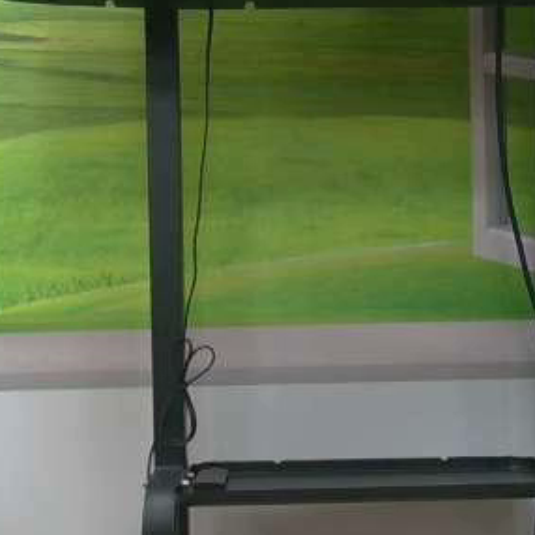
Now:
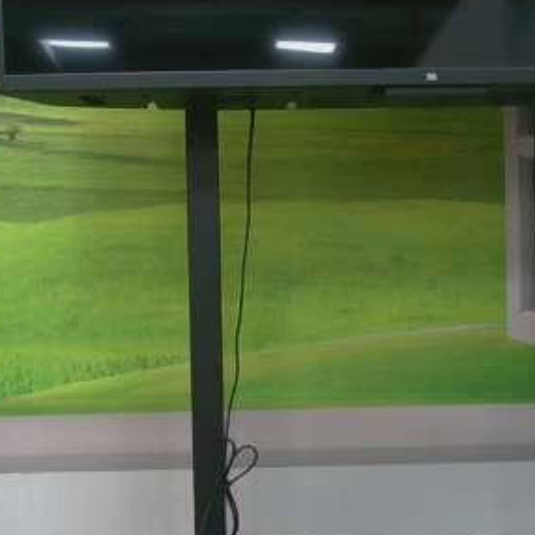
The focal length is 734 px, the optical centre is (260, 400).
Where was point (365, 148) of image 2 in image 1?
[330, 64]
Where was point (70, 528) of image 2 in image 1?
[34, 447]
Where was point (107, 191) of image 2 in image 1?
[72, 108]
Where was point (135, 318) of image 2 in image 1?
[100, 236]
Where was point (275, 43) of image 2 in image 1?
out of view
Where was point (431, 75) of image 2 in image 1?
out of view
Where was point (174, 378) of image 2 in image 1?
[139, 296]
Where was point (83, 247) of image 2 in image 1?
[48, 164]
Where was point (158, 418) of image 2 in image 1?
[122, 335]
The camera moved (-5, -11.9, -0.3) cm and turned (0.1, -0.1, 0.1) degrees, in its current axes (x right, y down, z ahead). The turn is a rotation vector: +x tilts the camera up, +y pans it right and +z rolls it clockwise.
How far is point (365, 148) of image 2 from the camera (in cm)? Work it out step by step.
Same point in image 1: (330, 64)
Lens distortion: small
With the camera's turn undone = (330, 64) rotated by (-0.1, 0.1, -0.1) degrees = (331, 65)
Shift in y = 65 − 148 = -83 px
Pixels from centre = 65 − 400 = -335 px
Depth = (focal length × move down − pixels from centre × move ahead) / shift = (734 × (-11.9) − (-335) × (-0.3)) / (-83) = (-8734.6 − 100.5) / (-83) = -8835.1 / (-83) = 106.4 cm
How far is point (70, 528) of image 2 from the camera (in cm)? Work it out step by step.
Same point in image 1: (34, 447)
Lens distortion: small
With the camera's turn undone = (34, 447) rotated by (-0.1, 0.1, -0.1) degrees = (35, 449)
Shift in y = 449 − 528 = -79 px
Pixels from centre = 449 − 400 = 49 px
Depth = (focal length × move down − pixels from centre × move ahead) / shift = (734 × (-11.9) − 49 × (-0.3)) / (-79) = (-8734.6 − (-14.7)) / (-79) = -8719.9 / (-79) = 110.4 cm
